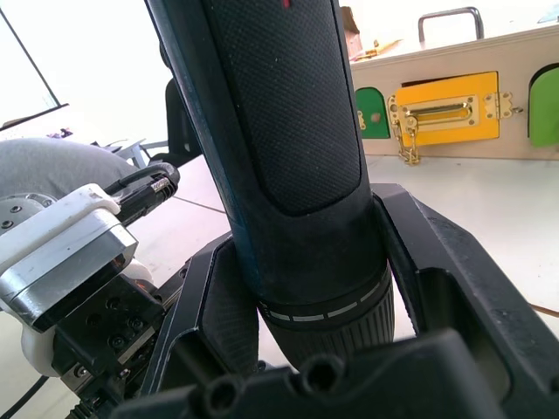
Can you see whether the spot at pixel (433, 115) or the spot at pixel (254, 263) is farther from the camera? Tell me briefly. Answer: The spot at pixel (433, 115) is deeper.
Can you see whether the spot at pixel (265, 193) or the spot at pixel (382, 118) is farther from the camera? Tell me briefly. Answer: The spot at pixel (382, 118) is deeper.
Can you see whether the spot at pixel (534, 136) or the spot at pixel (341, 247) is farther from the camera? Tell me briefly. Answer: The spot at pixel (534, 136) is deeper.
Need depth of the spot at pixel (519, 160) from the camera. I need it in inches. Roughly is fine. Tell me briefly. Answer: The spot at pixel (519, 160) sits about 15 inches away.
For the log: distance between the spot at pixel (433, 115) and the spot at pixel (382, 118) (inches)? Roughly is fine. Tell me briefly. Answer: roughly 3 inches
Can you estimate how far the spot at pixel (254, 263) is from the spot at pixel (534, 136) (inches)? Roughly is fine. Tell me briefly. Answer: Roughly 14 inches in a straight line.
